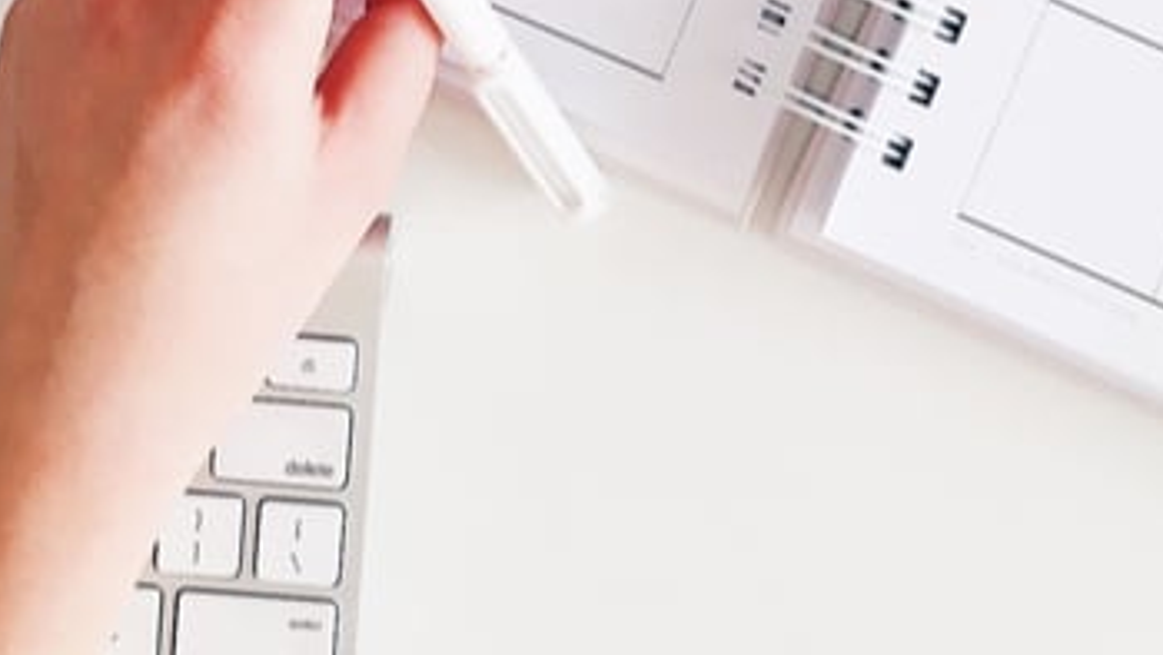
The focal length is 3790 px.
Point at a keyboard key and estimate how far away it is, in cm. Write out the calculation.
Location: (287, 447)
Edges: (214, 453), (350, 443)
Apparent size = √((350 − 214)² + (453 − 443)²) = 136 px
Physical size ≈ 2.5 cm
Depth = focal length × physical size / apparent size = 3790 × 2.5 / 136 = 69.7 cm
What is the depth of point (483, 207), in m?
0.721
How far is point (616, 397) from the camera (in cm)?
71.7
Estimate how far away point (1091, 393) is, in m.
0.717
